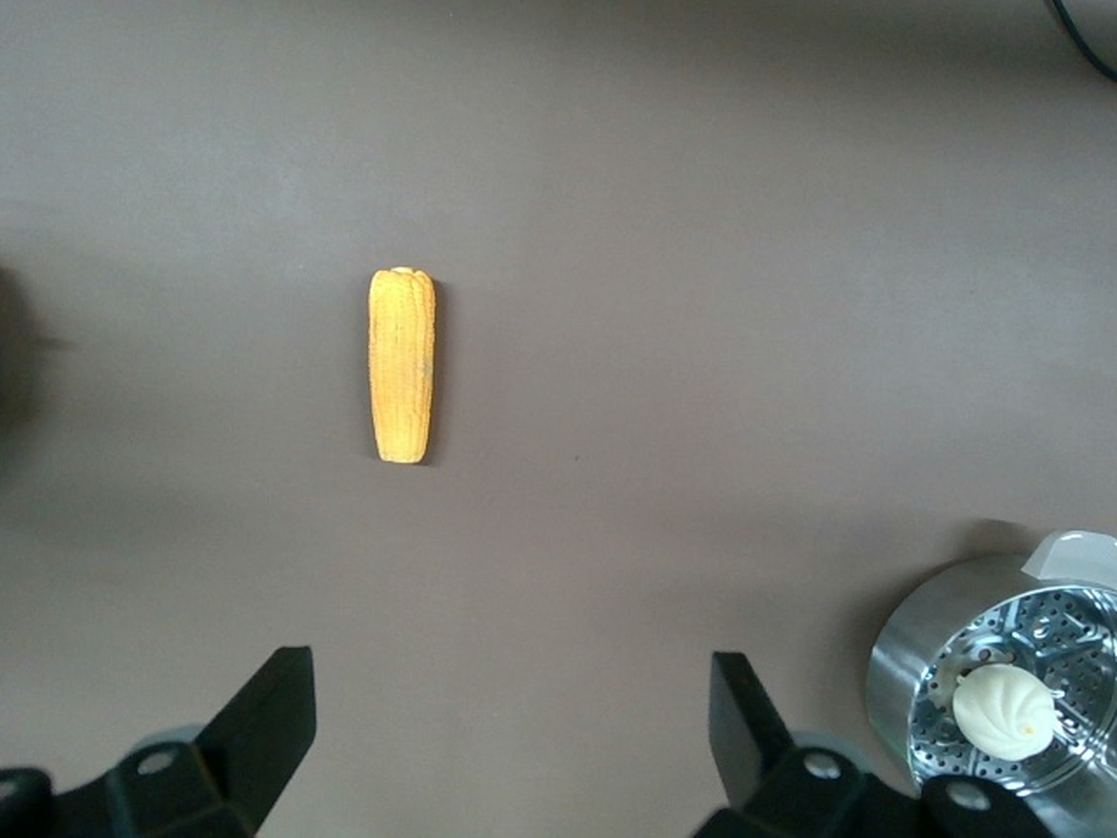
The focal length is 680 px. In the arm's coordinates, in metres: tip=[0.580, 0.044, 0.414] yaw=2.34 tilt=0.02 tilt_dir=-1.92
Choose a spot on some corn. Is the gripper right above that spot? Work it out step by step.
Corn: at (402, 292)
Where the gripper would land: (549, 442)
Error right in the image ≈ -0.110 m
Error up in the image ≈ 0.124 m
Image right, in the arm's axes = (cos(yaw), sin(yaw)) = (cos(2.34), sin(2.34)) = (-0.696, 0.718)
Image up, in the arm's axes = (-sin(yaw), cos(yaw)) = (-0.718, -0.696)
Move = error right × image right + error up × image up = -0.110 × (-0.696, 0.718) + 0.124 × (-0.718, -0.696) = (-0.012, -0.165) m
Target = tip + move = (0.580, 0.044) + (-0.012, -0.165) = (0.568, -0.121) m
Distance to move = √((-0.012)² + (-0.165)²) = 0.165 m
Lined up (within 0.02 m)? 0.165 ≥ 0.02, so no
